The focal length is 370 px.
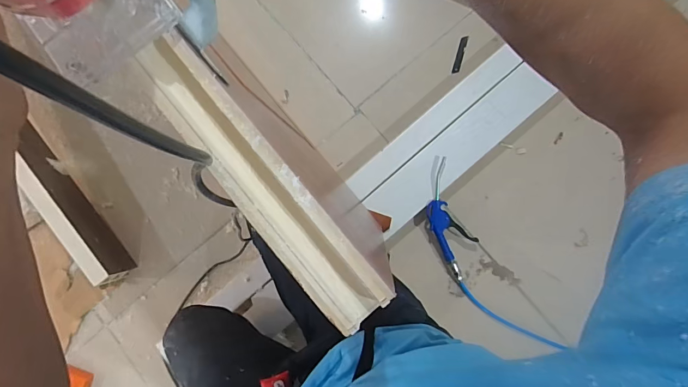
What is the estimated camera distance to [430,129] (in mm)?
882

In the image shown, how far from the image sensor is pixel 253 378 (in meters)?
0.609

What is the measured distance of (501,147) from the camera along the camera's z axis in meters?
0.889

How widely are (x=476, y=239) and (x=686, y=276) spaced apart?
0.668 m

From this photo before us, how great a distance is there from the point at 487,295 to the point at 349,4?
0.835m

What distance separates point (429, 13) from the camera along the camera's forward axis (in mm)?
940

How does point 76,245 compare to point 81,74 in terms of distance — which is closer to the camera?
point 81,74

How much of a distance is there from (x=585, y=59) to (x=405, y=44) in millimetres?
804

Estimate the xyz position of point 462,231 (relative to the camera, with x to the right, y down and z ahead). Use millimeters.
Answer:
(273, 88, 849)

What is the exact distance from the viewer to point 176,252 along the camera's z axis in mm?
929

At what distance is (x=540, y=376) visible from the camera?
0.755 feet

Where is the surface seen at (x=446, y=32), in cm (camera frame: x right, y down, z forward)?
(26.1, -40.9, 93.7)

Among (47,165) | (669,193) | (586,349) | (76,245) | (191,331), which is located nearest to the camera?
(669,193)

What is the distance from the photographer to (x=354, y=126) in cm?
92.2

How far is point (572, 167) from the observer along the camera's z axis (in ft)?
2.880

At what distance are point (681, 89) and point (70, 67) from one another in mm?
374

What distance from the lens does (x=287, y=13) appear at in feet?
3.414

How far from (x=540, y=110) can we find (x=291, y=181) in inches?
33.83

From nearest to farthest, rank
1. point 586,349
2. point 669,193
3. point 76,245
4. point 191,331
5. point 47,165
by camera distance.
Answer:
point 669,193 < point 586,349 < point 191,331 < point 76,245 < point 47,165

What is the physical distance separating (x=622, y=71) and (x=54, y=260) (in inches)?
46.19

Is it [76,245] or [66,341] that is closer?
[76,245]

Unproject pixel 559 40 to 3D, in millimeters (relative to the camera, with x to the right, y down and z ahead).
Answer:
(138, -98, 238)
